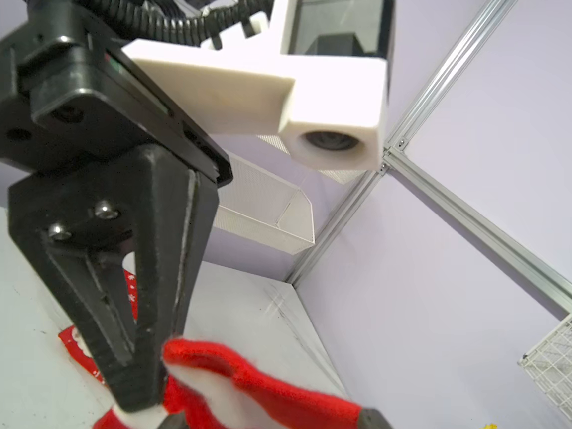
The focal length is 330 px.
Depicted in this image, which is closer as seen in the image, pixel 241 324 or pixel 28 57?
pixel 28 57

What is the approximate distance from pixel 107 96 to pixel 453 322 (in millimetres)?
635

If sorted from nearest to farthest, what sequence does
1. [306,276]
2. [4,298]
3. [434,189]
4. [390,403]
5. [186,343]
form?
[186,343]
[4,298]
[390,403]
[434,189]
[306,276]

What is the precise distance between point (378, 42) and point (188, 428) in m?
0.12

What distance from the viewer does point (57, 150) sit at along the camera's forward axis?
0.11 metres

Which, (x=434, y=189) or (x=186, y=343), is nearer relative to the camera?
(x=186, y=343)

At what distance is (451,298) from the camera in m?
0.60

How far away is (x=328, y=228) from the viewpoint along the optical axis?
86.2cm

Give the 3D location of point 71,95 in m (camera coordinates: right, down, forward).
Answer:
(-0.056, -0.029, 0.086)

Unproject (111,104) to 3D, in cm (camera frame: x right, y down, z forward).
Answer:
(-4.9, -2.8, 9.3)

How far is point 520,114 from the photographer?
2.014 feet

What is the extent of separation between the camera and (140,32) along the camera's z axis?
123mm

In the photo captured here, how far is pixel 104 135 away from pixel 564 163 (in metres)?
0.65

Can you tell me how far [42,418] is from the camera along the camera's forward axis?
326mm

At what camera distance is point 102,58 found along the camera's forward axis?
96 millimetres

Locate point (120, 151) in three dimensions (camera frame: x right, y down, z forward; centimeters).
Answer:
(-5.4, -1.9, 10.8)

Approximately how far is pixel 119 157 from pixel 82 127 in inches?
0.56

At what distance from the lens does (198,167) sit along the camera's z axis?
12.9 cm

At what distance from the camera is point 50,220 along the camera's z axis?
0.372ft

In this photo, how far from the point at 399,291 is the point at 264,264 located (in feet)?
1.07

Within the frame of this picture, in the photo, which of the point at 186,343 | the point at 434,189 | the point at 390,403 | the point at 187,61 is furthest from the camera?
the point at 434,189

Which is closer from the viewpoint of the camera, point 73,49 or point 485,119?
point 73,49

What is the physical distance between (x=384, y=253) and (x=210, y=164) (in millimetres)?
659
